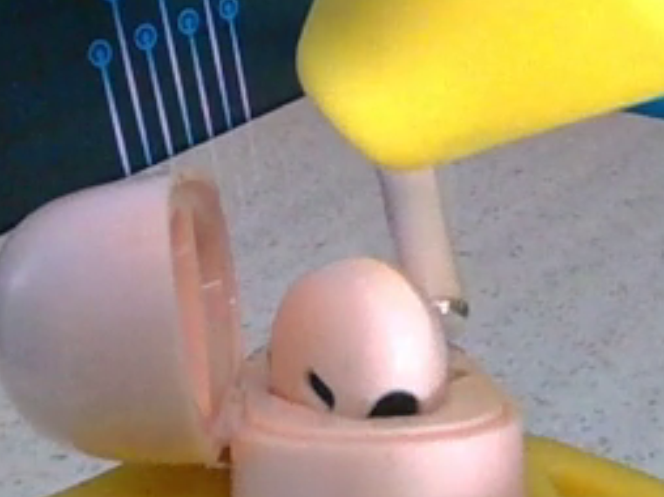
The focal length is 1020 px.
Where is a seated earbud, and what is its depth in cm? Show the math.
Location: (356, 346)
Edge pixels: (273, 338), (443, 338)
Size in the image = 443 - 273 = 170 px
Actual size ≈ 1.2 cm
Distance from the camera = focal length × actual size / size in the image = 1020 × 1.2 / 170 = 7.2 cm
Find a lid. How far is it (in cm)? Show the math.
Location: (113, 286)
Edge pixels: (102, 186), (125, 457)
Size in the image = √((125 - 102)² + (457 - 186)²) = 272 px
Actual size ≈ 1.8 cm
Distance from the camera = focal length × actual size / size in the image = 1020 × 1.8 / 272 = 6.8 cm
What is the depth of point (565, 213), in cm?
56.0
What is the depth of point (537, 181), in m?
0.60
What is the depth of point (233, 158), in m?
0.69
